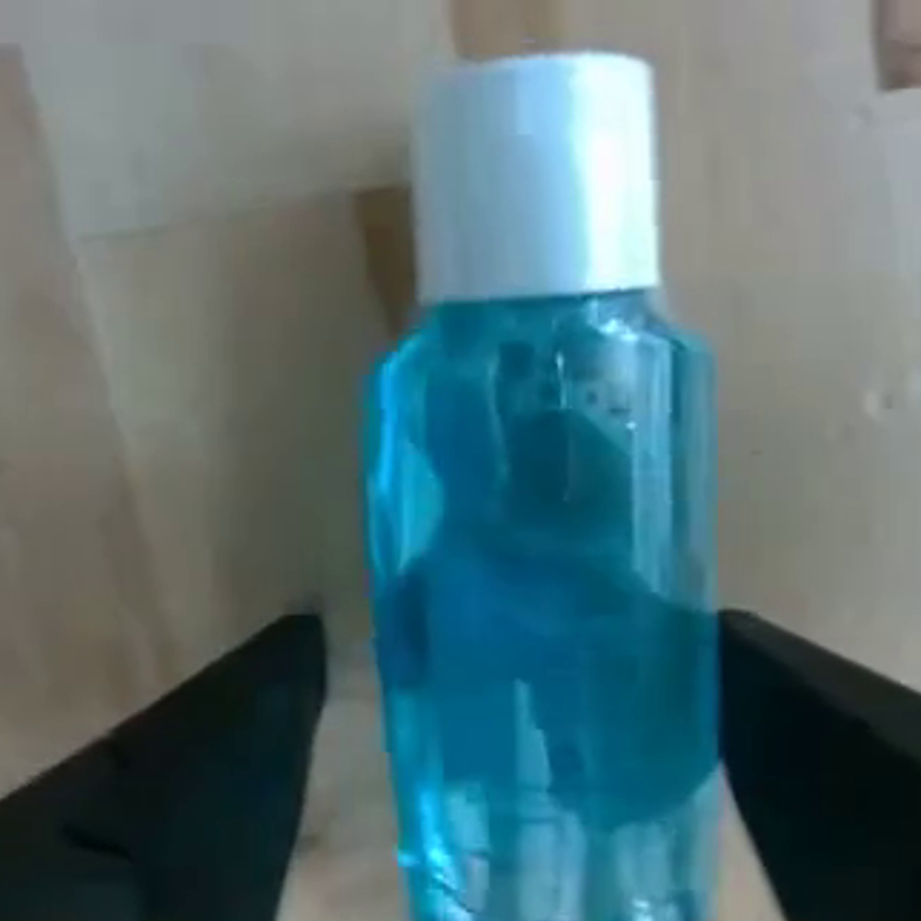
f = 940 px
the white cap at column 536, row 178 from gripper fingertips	58mm
